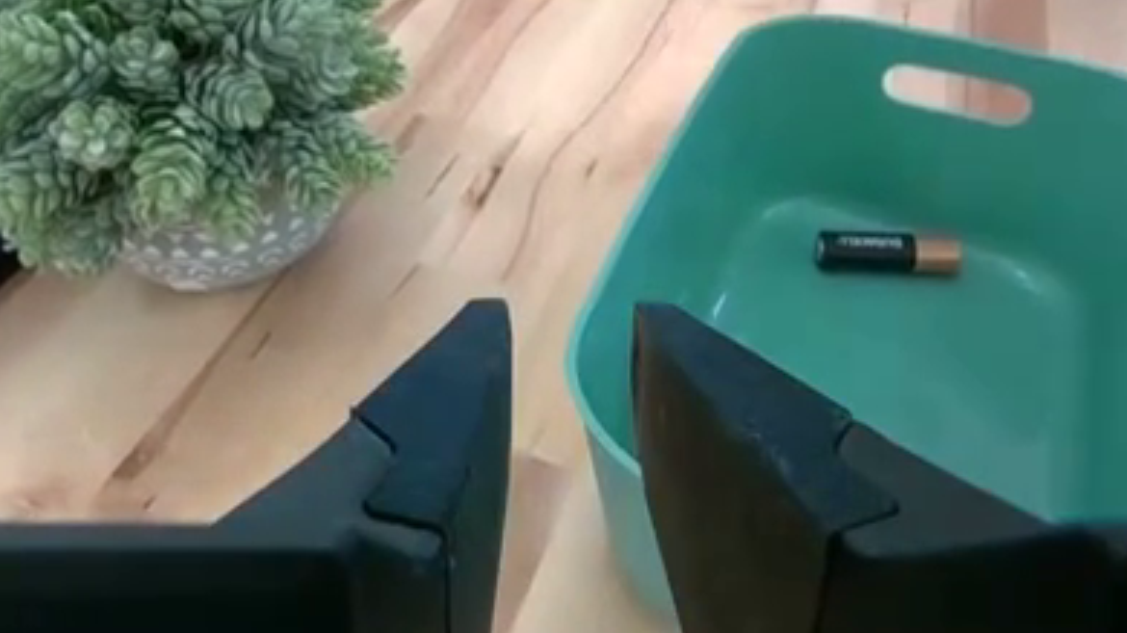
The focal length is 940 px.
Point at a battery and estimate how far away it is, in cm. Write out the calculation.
Pixel: (851, 250)
Edge pixels: (815, 248), (960, 256)
Apparent size = √((960 - 815)² + (256 - 248)²) = 145 px
Actual size ≈ 5.0 cm
Depth = focal length × actual size / apparent size = 940 × 5.0 / 145 = 32.4 cm
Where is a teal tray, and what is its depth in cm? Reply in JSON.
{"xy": [1012, 365], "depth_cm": 30.4}
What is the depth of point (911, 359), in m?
0.31
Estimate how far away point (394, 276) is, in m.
0.35
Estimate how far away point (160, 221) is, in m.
0.27
